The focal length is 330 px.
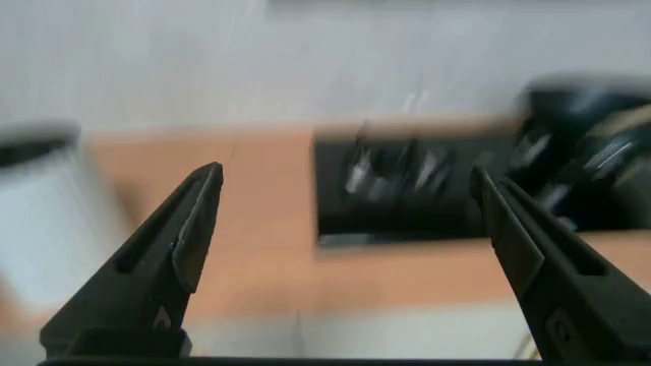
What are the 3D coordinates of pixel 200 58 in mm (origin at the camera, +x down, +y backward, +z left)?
(-308, -806, 299)

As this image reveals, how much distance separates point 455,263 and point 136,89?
0.844 meters

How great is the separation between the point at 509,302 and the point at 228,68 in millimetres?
758

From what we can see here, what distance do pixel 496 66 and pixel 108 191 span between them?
2.926 feet

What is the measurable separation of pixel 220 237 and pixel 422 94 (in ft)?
2.101

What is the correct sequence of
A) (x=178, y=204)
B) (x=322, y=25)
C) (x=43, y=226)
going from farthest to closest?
1. (x=322, y=25)
2. (x=43, y=226)
3. (x=178, y=204)

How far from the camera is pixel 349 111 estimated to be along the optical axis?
0.898m

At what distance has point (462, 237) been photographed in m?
0.511

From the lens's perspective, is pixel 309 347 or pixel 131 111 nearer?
pixel 309 347

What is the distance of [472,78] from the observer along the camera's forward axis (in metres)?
0.861

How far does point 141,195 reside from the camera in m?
0.620

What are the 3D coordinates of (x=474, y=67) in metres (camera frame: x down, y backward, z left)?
(-0.299, -0.844, -0.384)

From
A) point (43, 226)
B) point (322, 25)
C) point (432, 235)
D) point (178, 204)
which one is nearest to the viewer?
point (178, 204)

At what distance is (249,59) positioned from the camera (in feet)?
2.657

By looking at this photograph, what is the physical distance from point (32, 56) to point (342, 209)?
0.844m

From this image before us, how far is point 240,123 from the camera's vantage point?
2.943 ft

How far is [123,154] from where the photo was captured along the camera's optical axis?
0.762 meters

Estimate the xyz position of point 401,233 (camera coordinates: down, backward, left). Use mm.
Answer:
(76, -520, -121)

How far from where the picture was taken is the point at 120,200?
0.606 metres

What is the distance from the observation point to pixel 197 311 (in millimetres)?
412

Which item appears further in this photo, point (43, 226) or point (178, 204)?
point (43, 226)

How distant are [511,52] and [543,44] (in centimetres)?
8.0

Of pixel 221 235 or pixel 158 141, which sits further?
pixel 158 141
